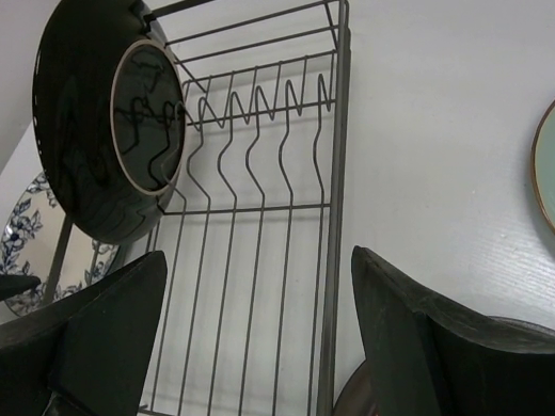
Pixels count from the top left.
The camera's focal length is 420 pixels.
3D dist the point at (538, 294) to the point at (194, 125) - 376 millimeters
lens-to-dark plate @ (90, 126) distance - 303 millimeters
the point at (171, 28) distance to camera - 592 millimeters
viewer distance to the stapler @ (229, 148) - No stapler in this image
